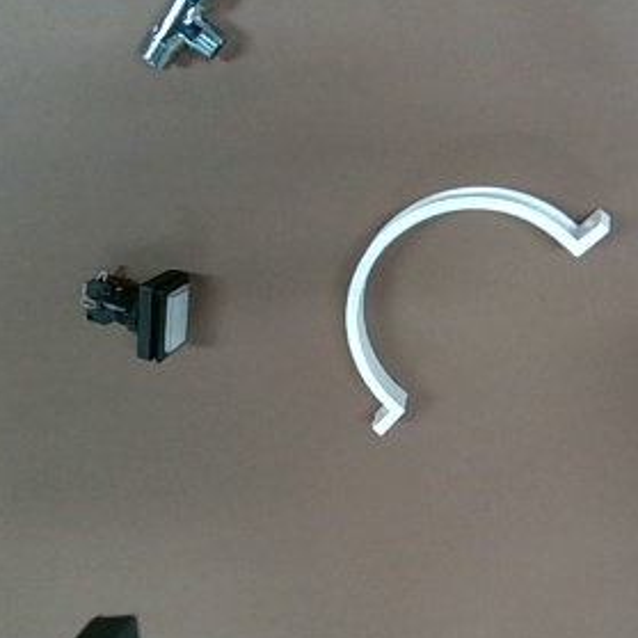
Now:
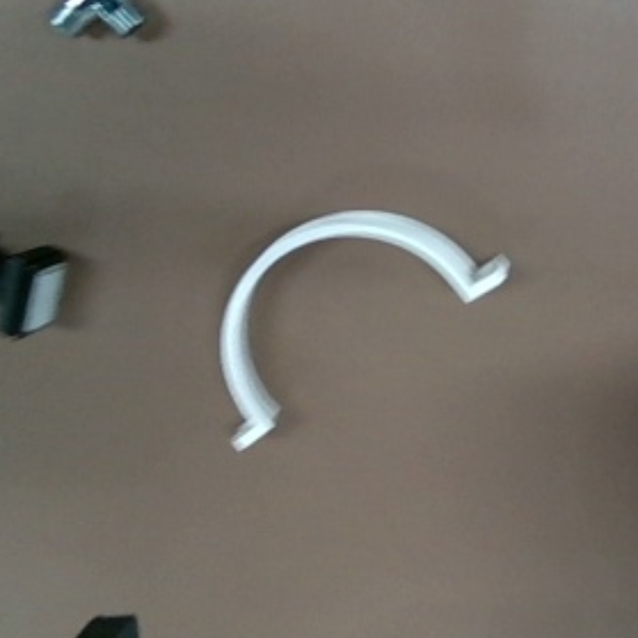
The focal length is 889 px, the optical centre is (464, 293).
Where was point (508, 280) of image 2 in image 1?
[612, 230]
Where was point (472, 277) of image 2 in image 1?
[576, 234]
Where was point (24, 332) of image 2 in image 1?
[161, 356]
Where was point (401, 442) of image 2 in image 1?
[531, 407]
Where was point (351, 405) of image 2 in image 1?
[477, 378]
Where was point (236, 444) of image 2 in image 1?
[374, 432]
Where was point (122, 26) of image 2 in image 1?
[207, 48]
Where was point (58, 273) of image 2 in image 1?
[184, 294]
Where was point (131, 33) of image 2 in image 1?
[216, 53]
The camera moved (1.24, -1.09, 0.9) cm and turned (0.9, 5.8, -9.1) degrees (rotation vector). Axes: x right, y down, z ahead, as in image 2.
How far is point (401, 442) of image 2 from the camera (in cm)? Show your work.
Match in image 1: (531, 407)
Lens distortion: small
Without the rotation = (531, 407) rotated by (-0.9, -5.8, 9.1) degrees = (421, 423)
Shift in x = 421 - 401 = 20 px
Pixels from centre = 421 - 464 = -43 px
Depth = (focal length · move right - pixels from centre · move ahead) / shift = (889 · 1.24 - (-43) · 0.9) / 20 = (1102.36 - (-38.7)) / 20 = 1141.06 / 20 = 57.1 cm
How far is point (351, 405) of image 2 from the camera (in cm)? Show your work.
Match in image 1: (477, 378)
Lens distortion: small
Without the rotation = (477, 378) rotated by (-0.9, -5.8, 9.1) degrees = (372, 386)
Shift in x = 372 - 351 = 21 px
Pixels from centre = 372 - 464 = -92 px
Depth = (focal length · move right - pixels from centre · move ahead) / shift = (889 · 1.24 - (-92) · 0.9) / 21 = (1102.36 - (-82.8)) / 21 = 1185.16 / 21 = 56.4 cm
